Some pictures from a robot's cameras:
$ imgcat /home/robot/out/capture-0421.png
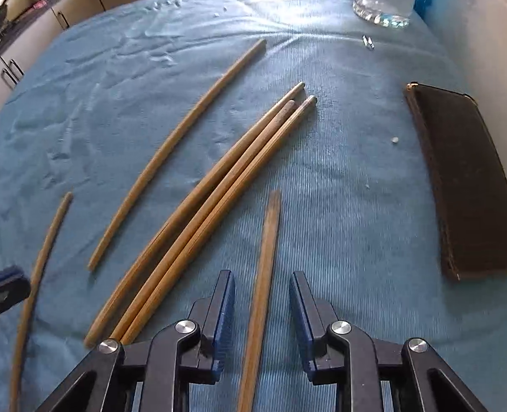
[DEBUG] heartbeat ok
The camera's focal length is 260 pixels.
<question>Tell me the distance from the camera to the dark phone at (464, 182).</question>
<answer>approx. 13.3 centimeters</answer>
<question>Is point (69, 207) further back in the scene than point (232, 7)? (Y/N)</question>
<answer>N</answer>
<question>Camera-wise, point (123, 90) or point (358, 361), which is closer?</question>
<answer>point (358, 361)</answer>
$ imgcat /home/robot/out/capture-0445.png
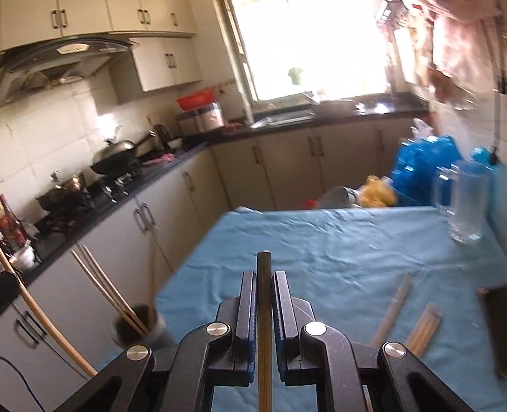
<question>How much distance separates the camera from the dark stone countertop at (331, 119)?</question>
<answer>approx. 138.3 centimeters</answer>
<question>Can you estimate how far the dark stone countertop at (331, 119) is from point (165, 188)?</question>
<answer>approx. 102.2 centimeters</answer>
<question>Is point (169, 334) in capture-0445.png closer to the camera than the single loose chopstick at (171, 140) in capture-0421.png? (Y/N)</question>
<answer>N</answer>
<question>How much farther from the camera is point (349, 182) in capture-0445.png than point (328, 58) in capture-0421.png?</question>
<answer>132.9 centimeters</answer>
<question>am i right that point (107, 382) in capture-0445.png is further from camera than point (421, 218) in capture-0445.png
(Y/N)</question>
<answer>N</answer>
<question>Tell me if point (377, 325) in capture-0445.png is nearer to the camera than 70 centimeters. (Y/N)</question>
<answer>Y</answer>
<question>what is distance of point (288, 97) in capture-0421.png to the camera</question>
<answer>approx. 17.7 centimeters</answer>
